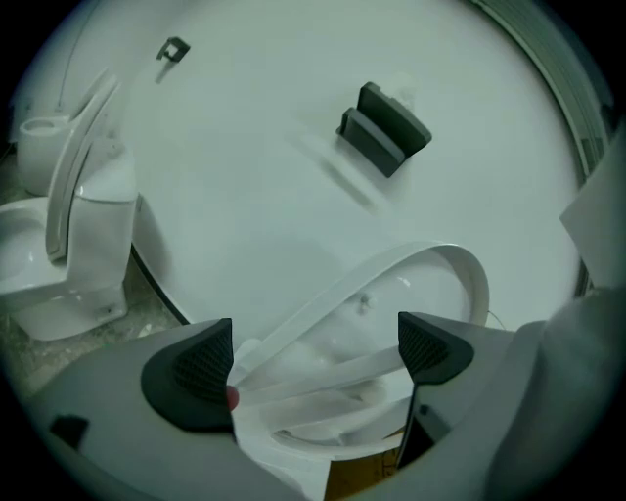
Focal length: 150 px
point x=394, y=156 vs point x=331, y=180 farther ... point x=331, y=180
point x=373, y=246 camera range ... 34 cm
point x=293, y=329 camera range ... 16 cm
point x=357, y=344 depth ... 20 cm
